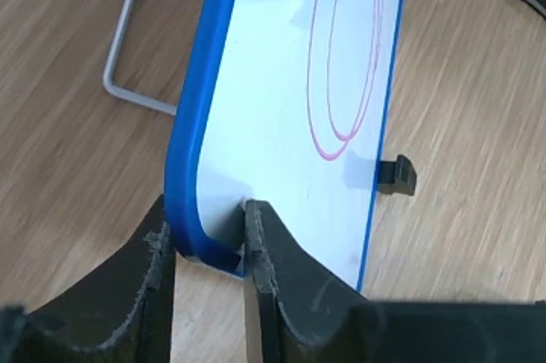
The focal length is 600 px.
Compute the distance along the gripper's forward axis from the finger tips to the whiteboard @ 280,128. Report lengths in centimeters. Roughly 2.7 cm.
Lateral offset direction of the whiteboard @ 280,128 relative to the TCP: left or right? I'd say right.
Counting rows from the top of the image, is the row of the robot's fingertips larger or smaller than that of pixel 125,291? The row number is smaller for the robot's fingertips.
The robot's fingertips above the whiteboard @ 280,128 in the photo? No.
